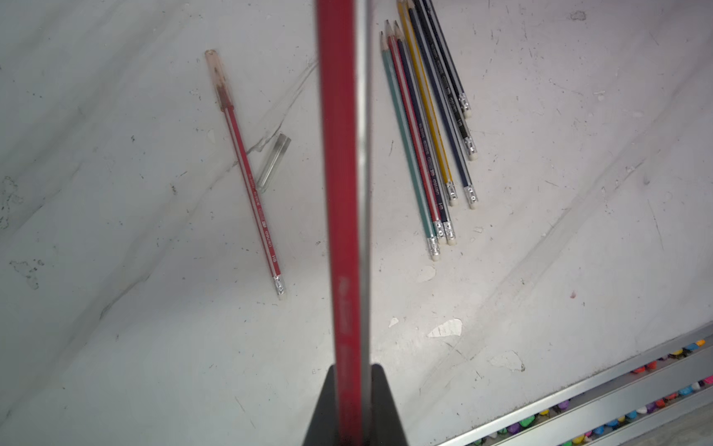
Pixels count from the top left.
What's the spatial distance between pixel <35, 5> and pixel <134, 201>, in millimetres?
177 mm
How far is pixel <473, 378> away from pixel <71, 215>, in millimetres?
355 mm
What's the distance to pixel <247, 311> from the camera position, in millimetres?
231 mm
Please compute the straight-line distance between pixel <551, 405> and pixel <247, 311>. I need it in millimetres.
268 mm
How far off is pixel <500, 297> from whoever took this picture, in millimetres?
239 mm
depth of pixel <134, 201>
I need it in millimetres.
232 mm
